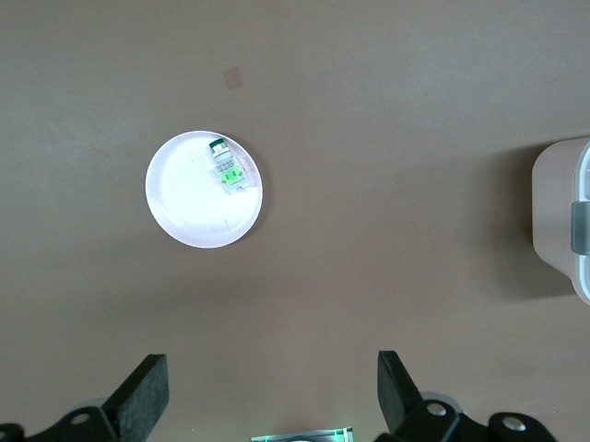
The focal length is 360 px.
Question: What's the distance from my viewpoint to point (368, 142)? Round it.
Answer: It's 22 inches away.

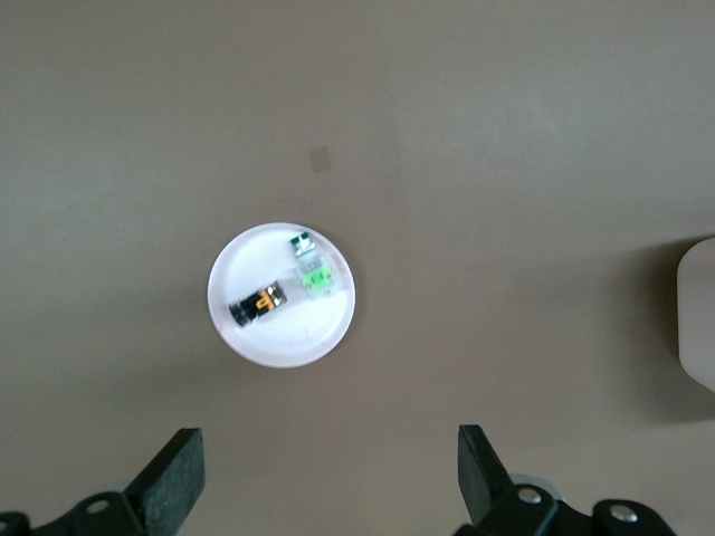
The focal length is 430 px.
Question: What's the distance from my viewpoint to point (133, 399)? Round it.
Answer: It's 23 inches away.

